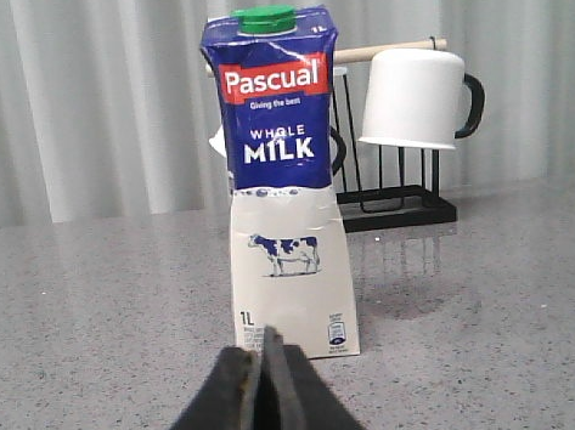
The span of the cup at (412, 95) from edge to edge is 3 inches.
